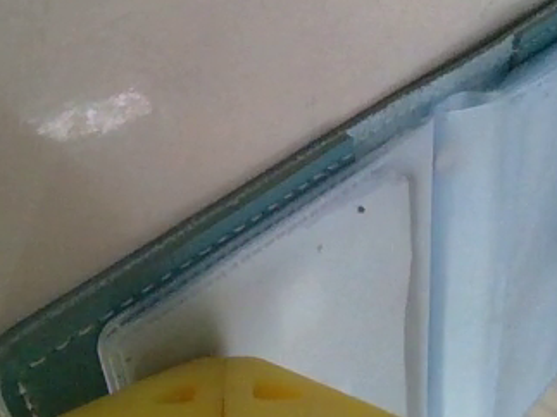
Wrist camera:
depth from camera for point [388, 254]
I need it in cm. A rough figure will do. approx. 12 cm
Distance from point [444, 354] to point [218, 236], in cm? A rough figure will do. approx. 8 cm
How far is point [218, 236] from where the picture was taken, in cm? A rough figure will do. approx. 9 cm
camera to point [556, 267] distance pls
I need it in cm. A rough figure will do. approx. 18 cm
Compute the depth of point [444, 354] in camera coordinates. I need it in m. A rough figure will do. approx. 0.15 m
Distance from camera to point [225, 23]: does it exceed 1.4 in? yes
